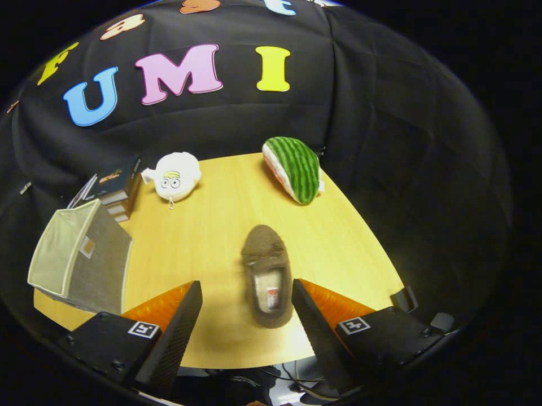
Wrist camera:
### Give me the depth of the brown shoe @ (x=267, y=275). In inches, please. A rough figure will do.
12 in.

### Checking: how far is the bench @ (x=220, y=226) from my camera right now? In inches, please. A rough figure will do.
18 in.

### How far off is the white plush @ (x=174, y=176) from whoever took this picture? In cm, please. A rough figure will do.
50 cm.

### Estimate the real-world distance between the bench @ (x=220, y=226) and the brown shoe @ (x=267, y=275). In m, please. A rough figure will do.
0.22 m.

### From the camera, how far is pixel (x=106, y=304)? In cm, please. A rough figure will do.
20 cm.

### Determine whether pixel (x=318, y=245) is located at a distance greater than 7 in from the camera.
Yes.

